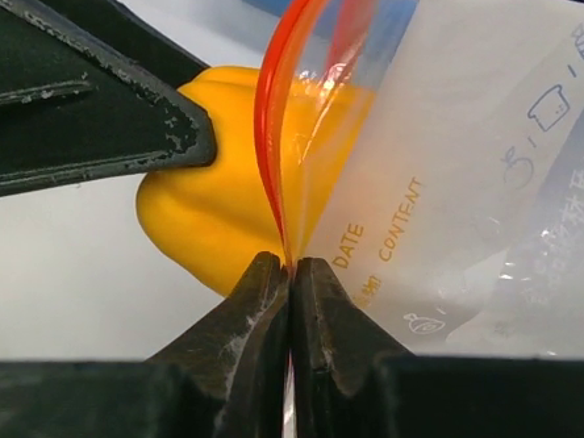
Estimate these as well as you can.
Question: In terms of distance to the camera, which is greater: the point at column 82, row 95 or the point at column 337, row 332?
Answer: The point at column 82, row 95, I'd say.

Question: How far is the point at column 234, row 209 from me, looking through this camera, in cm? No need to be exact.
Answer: 15cm, roughly.

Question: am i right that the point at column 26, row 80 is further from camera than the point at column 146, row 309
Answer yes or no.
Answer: No.

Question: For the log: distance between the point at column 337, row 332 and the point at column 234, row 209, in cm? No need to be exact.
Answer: About 7cm apart.

